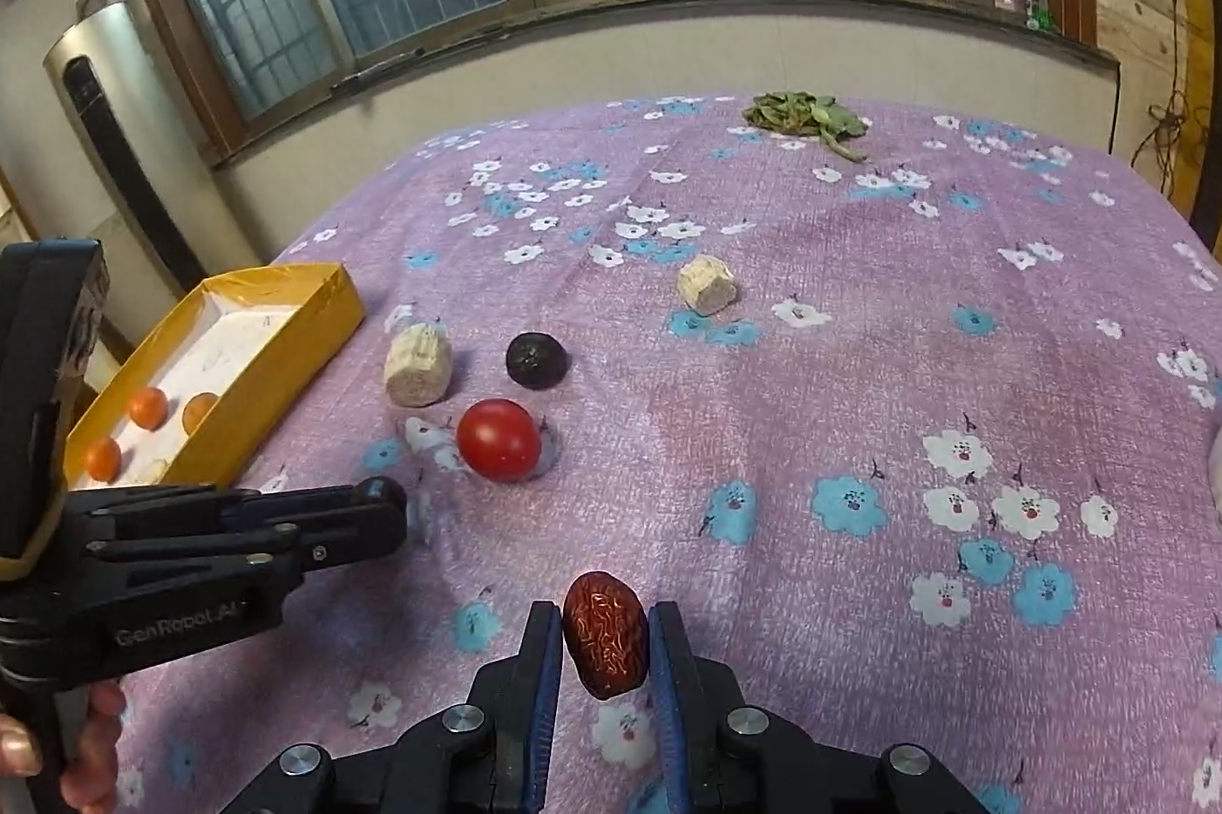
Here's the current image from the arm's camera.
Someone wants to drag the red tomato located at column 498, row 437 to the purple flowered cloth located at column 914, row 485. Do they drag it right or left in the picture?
Right.
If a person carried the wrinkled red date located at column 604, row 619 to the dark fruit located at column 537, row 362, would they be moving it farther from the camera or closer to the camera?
Farther.
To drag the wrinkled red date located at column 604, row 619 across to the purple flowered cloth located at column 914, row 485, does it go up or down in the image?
Up.
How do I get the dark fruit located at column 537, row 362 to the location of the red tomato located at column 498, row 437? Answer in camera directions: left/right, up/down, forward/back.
Left: 1 centimeter, down: 3 centimeters and back: 3 centimeters.
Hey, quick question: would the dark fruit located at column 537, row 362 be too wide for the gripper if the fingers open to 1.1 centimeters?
Yes.
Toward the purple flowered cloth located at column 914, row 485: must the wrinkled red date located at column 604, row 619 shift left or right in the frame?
Right.
